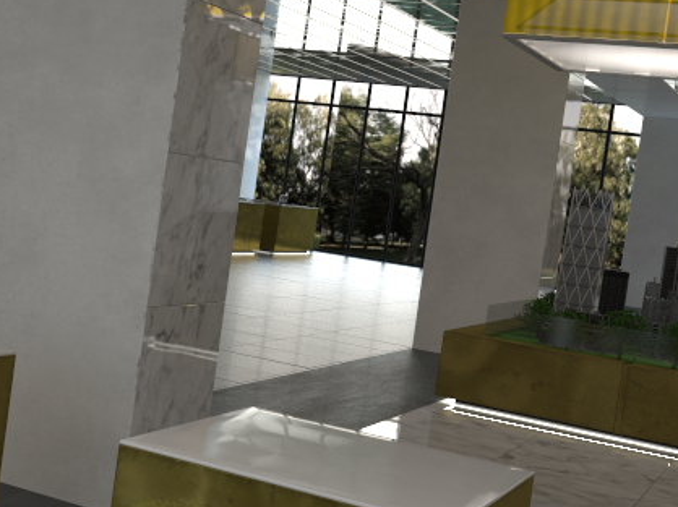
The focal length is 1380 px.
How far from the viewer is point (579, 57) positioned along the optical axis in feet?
58.7

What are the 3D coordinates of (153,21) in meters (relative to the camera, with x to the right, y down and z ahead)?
(-1.13, -1.48, 8.95)

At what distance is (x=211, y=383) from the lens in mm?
10255

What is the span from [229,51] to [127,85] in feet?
3.07

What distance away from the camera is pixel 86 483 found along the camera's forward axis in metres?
9.10

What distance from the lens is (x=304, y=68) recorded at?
46.3 metres

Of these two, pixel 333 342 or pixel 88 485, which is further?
pixel 333 342

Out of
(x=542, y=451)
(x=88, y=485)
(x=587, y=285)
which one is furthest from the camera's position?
(x=587, y=285)

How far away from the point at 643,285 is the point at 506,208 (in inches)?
886

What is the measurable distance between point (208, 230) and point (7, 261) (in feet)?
4.62

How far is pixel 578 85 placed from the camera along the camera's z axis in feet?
75.0

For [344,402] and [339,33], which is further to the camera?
[339,33]

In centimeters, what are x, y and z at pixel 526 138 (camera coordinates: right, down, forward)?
(257, -171, 2222)

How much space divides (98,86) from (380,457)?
12.1ft

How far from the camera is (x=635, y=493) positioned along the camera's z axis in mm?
13538

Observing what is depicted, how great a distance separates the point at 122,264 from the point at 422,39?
2577cm

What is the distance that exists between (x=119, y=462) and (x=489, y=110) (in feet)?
56.5

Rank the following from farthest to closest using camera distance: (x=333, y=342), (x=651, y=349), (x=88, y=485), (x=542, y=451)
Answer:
(x=333, y=342) > (x=651, y=349) > (x=542, y=451) > (x=88, y=485)

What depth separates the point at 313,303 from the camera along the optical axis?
1100 inches

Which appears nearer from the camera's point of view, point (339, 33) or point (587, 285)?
point (587, 285)

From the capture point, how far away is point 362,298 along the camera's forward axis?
31.1 meters

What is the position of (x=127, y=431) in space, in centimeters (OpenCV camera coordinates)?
(-131, 115, 901)

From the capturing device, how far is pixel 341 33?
3439cm
